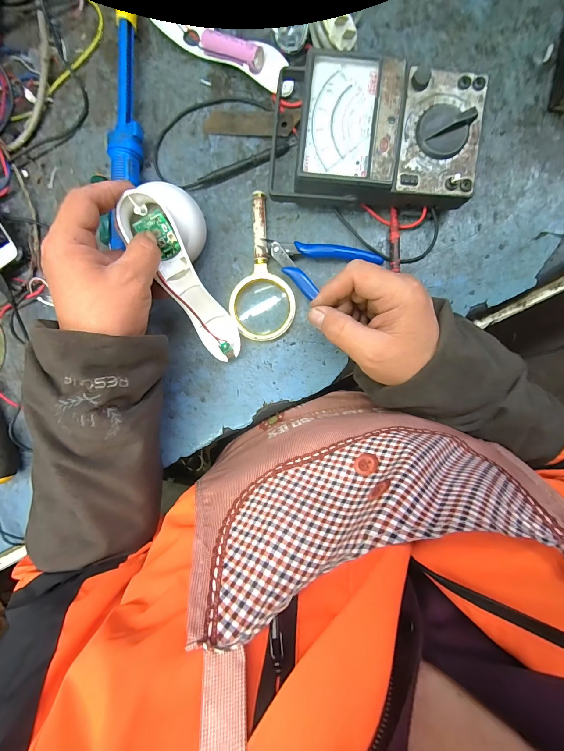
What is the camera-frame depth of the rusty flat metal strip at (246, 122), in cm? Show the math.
Edge pixels: (203, 124), (298, 123)
Physical size across the line of sight ≈ 10.0 cm
Size in the image = √((298 − 203)² + (124 − 123)²) = 95 px
Focal length ≈ 320 px
Distance = focal length × physical size ÷ size in the image = 320 × 10.0 ÷ 95 = 33.7 cm
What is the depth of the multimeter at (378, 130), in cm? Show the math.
Edge pixels: (271, 153), (478, 153)
Physical size across the line of sight ≈ 19.8 cm
Size in the image = 478 − 271 = 207 px
Distance = focal length × physical size ÷ size in the image = 320 × 19.8 ÷ 207 = 30.6 cm
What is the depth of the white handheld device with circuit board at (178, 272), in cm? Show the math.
Edge pixels: (123, 195), (241, 349)
Physical size across the line of sight ≈ 18.7 cm
Size in the image = √((241 − 123)² + (349 − 195)²) = 194 px
Distance = focal length × physical size ÷ size in the image = 320 × 18.7 ÷ 194 = 30.8 cm
